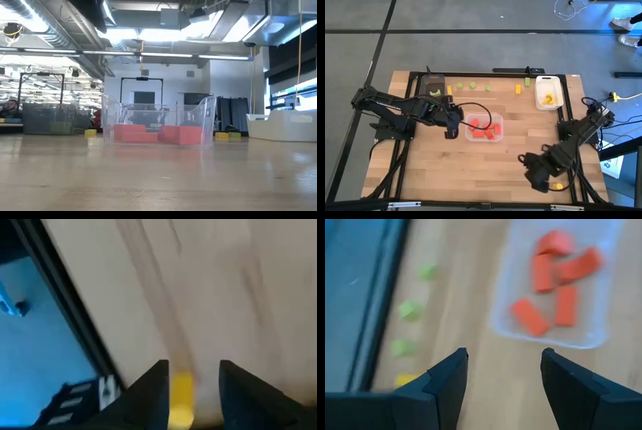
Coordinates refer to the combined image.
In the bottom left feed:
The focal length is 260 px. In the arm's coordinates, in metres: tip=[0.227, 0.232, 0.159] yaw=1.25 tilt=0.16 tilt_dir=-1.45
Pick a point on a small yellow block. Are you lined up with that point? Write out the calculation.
Small yellow block: at (181, 398)
Spot straight below the gripper: (206, 275)
Error right in the picture: about -0.019 m
Error up in the picture: about -0.122 m
Picture right, in the arm's axes = (cos(yaw), sin(yaw)) = (cos(1.25), sin(1.25)) = (0.315, 0.949)
Picture up, in the arm's axes = (-sin(yaw), cos(yaw)) = (-0.949, 0.315)
Move = error right * picture right + error up * picture up = -0.019 * (0.315, 0.949) + (-0.122) * (-0.949, 0.315) = (0.110, -0.056) m
Target = tip + move = (0.227, 0.232) + (0.110, -0.056) = (0.337, 0.176) m
Distance to move = sqrt(0.110^2 + (-0.056)^2) = 0.123 m
Lined up (within 0.02 m)? 0.123 >= 0.02, so no
